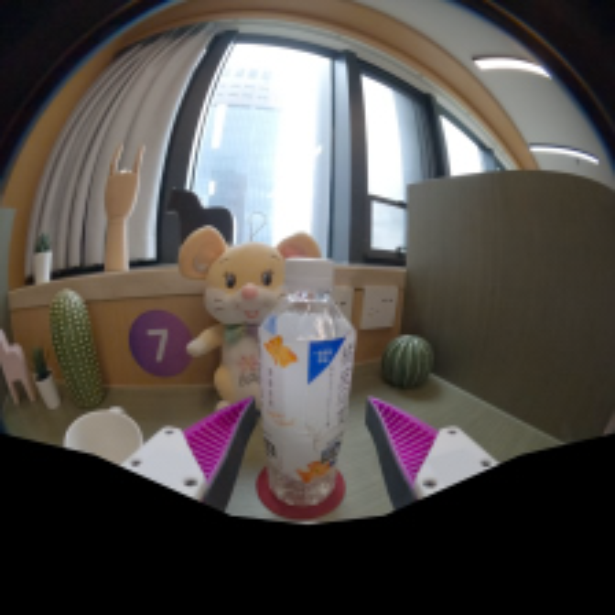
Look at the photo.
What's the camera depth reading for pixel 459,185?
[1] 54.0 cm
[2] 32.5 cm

[2] 32.5 cm

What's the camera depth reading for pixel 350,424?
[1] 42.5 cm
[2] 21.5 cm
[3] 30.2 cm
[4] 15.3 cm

[3] 30.2 cm

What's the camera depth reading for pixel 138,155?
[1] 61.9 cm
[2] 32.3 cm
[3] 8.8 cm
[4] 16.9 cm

[2] 32.3 cm

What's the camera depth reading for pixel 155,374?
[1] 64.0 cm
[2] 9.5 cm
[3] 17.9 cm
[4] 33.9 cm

[4] 33.9 cm

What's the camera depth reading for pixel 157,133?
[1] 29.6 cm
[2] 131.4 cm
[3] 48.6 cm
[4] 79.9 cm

[3] 48.6 cm

